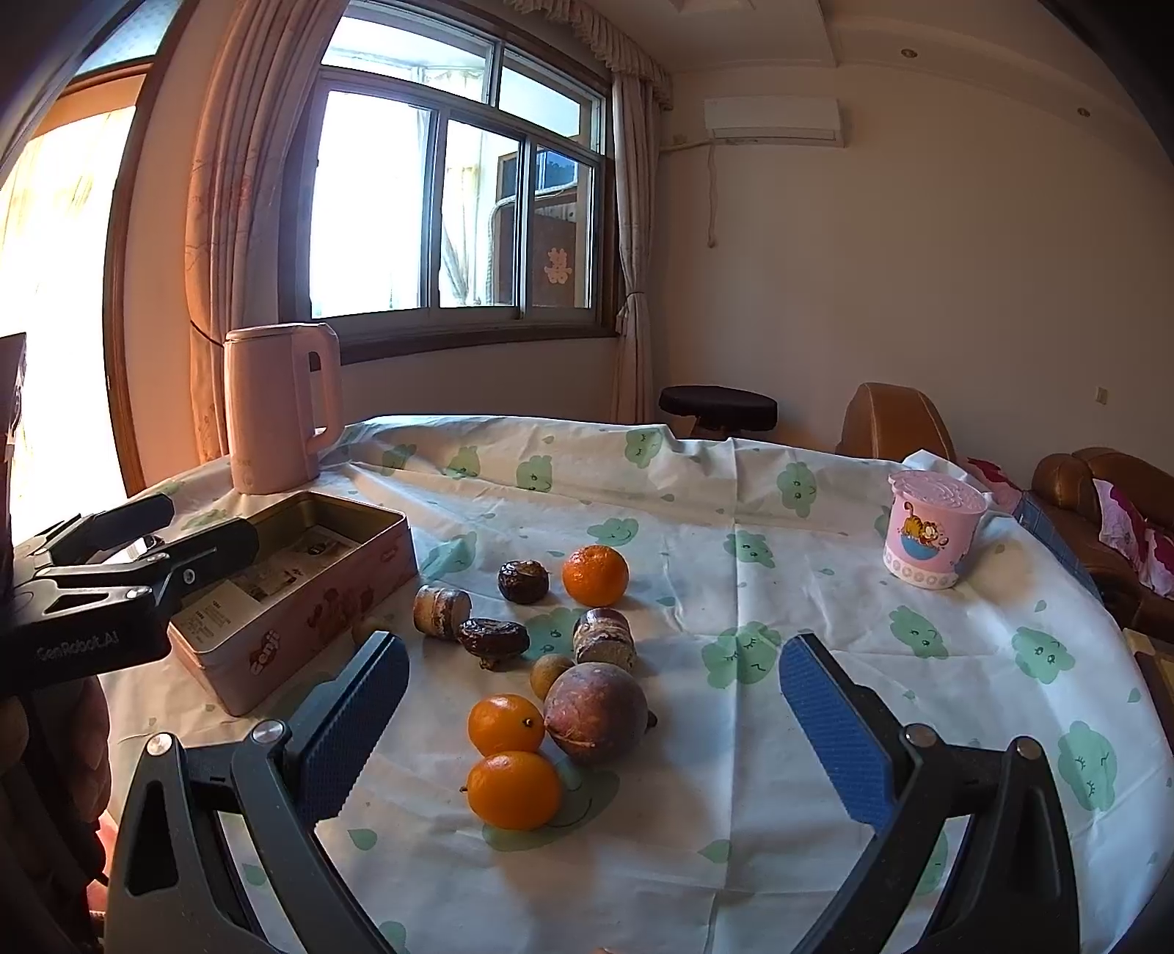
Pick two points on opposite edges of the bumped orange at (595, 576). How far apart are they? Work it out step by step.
Real span ≈ 4.5 cm
Opposite edges: (562, 576), (628, 576)
Span in pixels = 628 − 562 = 66 px
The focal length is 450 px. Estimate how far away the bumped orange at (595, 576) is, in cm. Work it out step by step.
Depth = focal length × real span / span in pixels = 450 × 4.5 / 66 = 30.7 cm
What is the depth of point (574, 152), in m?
1.78
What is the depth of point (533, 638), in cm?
27.7
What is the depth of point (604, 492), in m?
0.47
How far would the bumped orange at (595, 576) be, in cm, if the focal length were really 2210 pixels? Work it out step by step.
Depth = focal length × real span / span in pixels = 2210 × 4.5 / 66 = 150.7 cm
